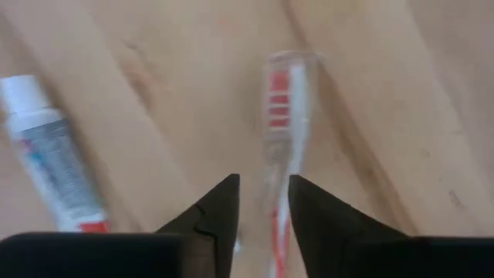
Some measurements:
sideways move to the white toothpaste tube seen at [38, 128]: 11.9 centimeters to the left
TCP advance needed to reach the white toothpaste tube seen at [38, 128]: 2.8 centimeters
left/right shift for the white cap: 12.4 centimeters to the left
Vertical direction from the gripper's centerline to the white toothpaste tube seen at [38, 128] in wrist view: up
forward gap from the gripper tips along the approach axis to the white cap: 3.2 centimeters
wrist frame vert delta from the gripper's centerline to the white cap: 3.2 centimeters up
